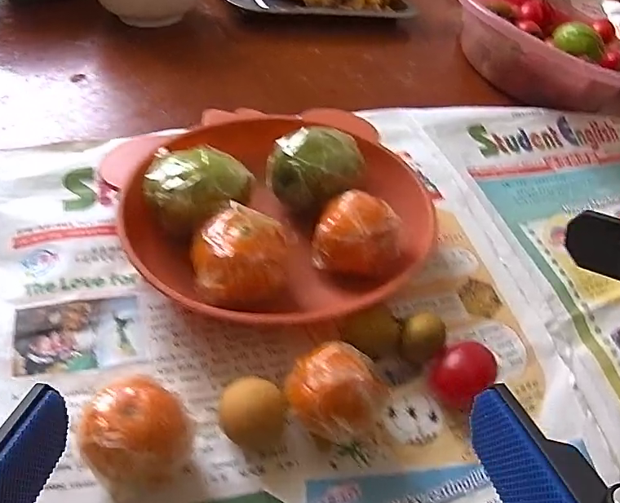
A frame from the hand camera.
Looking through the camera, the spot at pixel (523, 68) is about 39 cm away.
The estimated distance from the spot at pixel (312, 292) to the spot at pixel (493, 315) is 10 cm.
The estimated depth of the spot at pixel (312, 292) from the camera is 24 cm.
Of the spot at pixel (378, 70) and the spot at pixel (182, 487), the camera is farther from the spot at pixel (378, 70).
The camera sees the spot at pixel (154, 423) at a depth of 15 cm.
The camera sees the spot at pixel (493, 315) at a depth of 25 cm.
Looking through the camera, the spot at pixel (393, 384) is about 22 cm away.
